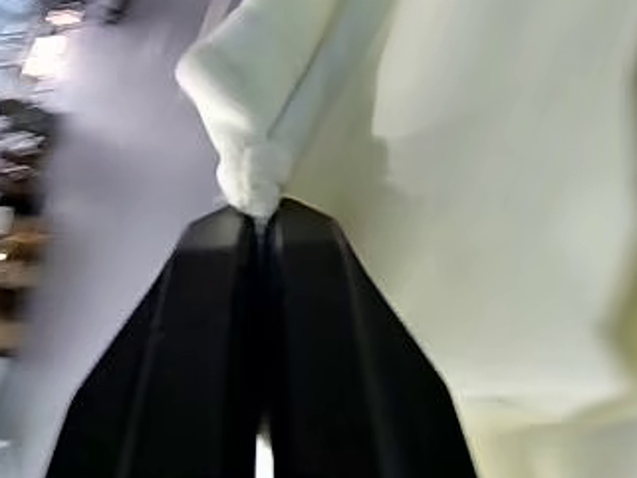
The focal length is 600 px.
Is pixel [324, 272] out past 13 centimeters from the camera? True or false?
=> False.
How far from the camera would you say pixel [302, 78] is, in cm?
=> Estimated at 9.8 centimeters.
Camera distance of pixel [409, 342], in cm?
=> Depth: 6.5 centimeters.
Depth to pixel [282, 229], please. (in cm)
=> Roughly 7.8 centimeters from the viewpoint.
